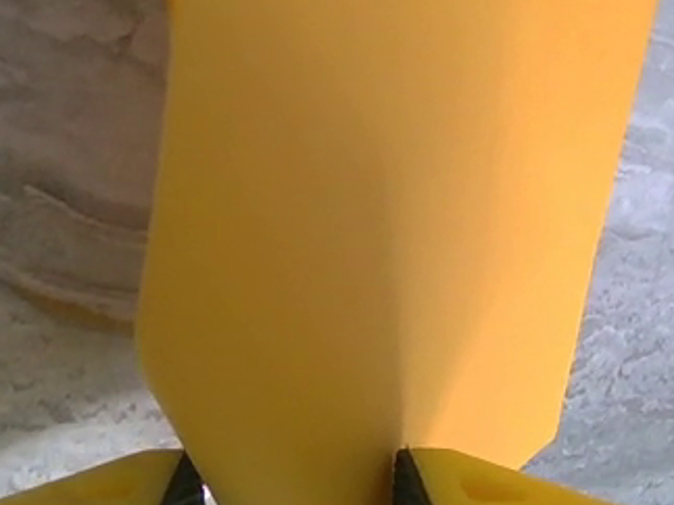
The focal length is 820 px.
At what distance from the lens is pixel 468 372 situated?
12.5 cm

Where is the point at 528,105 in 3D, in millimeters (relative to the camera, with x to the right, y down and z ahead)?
(25, -20, 110)

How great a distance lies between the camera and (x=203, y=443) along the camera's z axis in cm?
9.8

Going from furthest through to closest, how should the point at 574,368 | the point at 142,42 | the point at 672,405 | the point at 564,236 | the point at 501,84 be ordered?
the point at 672,405
the point at 574,368
the point at 564,236
the point at 501,84
the point at 142,42

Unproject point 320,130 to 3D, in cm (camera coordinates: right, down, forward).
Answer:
(-0.2, -1.4, 9.1)

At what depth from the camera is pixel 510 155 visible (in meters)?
0.111

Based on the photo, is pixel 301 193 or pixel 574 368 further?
pixel 574 368

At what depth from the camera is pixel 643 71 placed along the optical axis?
0.425 ft

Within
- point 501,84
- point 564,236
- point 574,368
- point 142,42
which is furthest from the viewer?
point 574,368

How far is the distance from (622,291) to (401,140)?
76 millimetres

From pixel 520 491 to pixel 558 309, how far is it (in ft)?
0.200

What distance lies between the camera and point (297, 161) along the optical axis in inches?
3.56

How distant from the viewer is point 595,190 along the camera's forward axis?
5.05 inches

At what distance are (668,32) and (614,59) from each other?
0.68 inches

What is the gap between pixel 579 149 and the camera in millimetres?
121

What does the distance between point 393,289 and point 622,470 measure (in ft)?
0.358

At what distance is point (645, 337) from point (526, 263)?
0.057m

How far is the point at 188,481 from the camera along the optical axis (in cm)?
8.6

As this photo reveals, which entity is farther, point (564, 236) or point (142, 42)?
point (564, 236)

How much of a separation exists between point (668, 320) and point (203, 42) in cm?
12.5

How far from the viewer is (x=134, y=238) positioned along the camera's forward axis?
94mm

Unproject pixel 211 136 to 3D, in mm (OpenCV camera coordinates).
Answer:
(-13, -12, 85)

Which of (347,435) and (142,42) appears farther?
(347,435)
